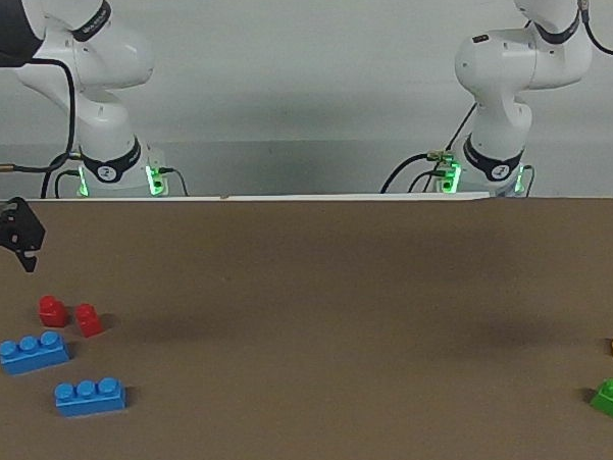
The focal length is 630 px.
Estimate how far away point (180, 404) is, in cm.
97.5
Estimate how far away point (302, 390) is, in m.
0.994
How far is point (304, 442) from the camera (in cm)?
94.2
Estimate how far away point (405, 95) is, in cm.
179.7
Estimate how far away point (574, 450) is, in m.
0.939
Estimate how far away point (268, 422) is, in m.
0.961
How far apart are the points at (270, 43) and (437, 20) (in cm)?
43.6
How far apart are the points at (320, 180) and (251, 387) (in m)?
1.203
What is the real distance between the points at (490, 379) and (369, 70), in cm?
107.2
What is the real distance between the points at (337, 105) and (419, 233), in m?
0.785
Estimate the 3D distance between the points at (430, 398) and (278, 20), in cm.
111.6
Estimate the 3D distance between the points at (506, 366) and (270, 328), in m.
0.395
